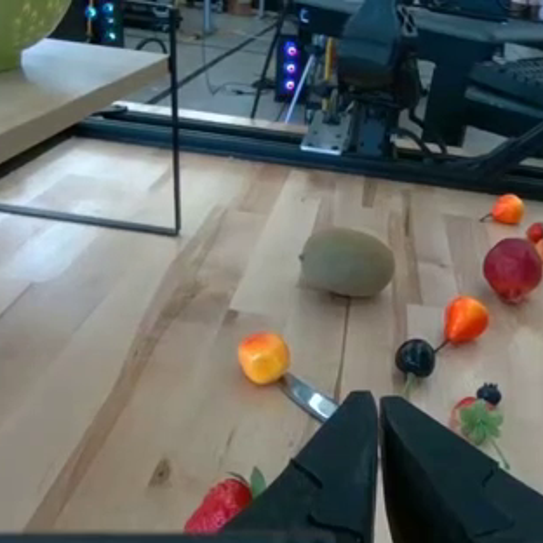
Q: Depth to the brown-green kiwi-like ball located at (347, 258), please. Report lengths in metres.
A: 0.421 m
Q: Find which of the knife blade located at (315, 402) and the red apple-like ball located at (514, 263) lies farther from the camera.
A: The red apple-like ball
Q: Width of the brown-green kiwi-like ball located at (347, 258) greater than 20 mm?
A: Yes
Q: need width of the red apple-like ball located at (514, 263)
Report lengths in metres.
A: 0.045 m
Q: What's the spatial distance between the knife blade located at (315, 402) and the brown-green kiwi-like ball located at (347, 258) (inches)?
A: 5.2 in
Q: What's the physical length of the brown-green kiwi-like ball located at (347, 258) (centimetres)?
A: 7.1 cm
